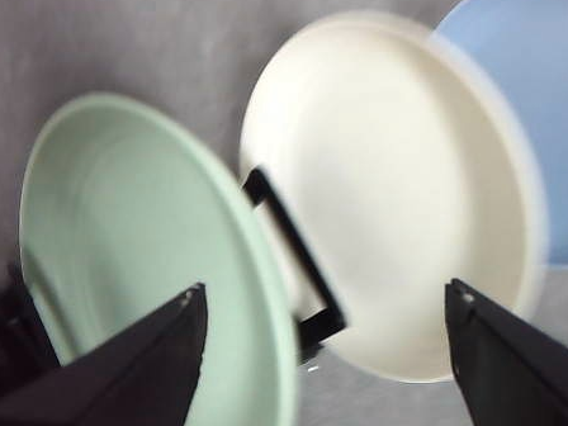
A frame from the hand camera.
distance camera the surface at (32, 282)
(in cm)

About 33.3 cm from the camera.

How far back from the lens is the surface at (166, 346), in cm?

10.9 cm, roughly.

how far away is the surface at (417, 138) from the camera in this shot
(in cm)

That's 30.2 cm.

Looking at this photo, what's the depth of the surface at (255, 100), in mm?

The depth is 358 mm.

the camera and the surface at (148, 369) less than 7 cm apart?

No

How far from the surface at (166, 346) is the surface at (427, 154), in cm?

22.1 cm or so.

